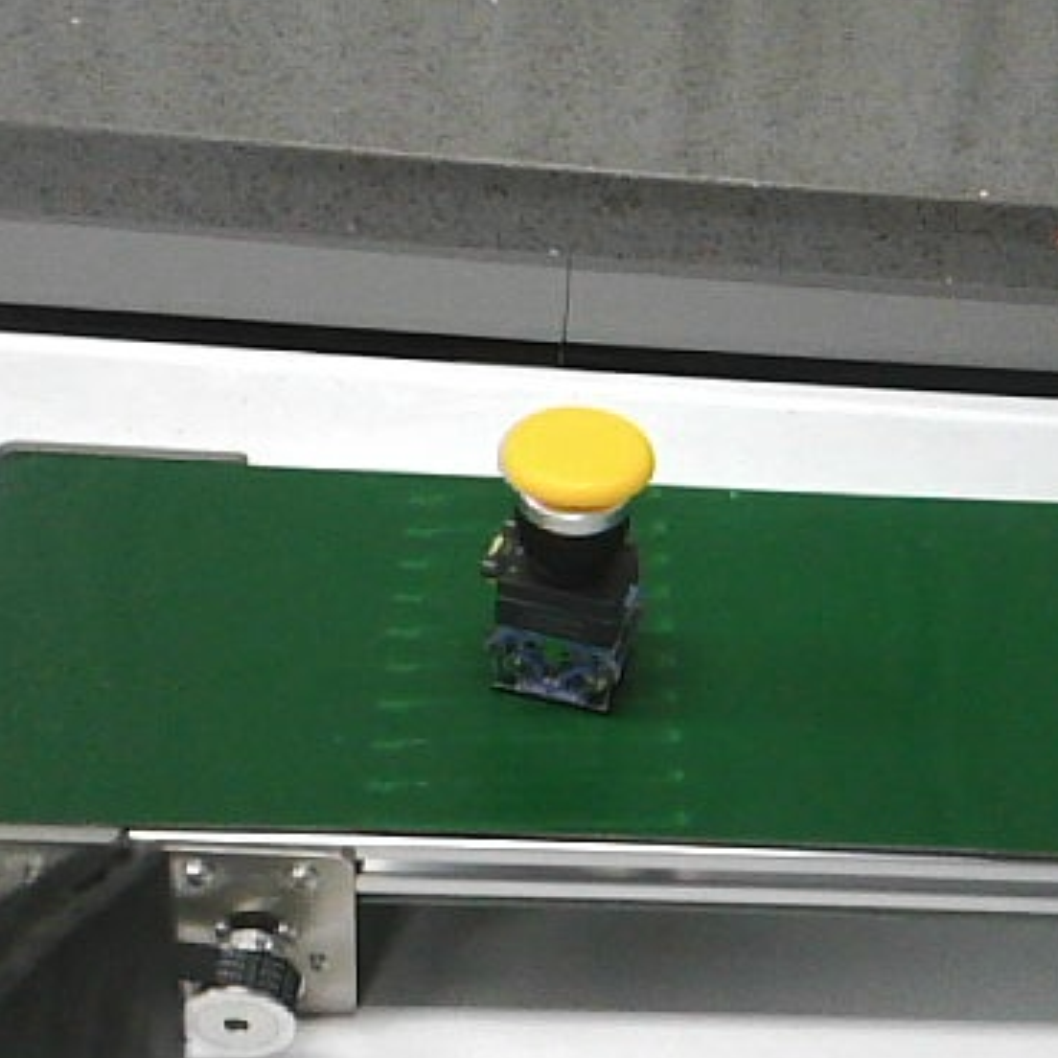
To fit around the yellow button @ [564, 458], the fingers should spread 1.5 in.
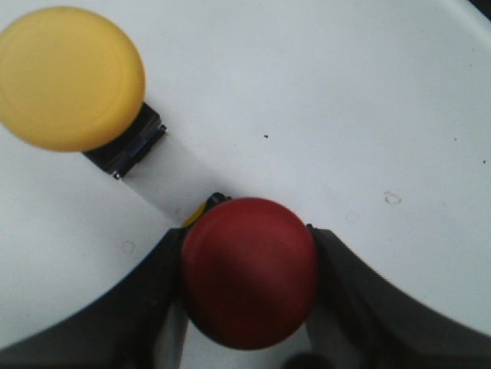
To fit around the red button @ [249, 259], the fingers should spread 1.4 in.
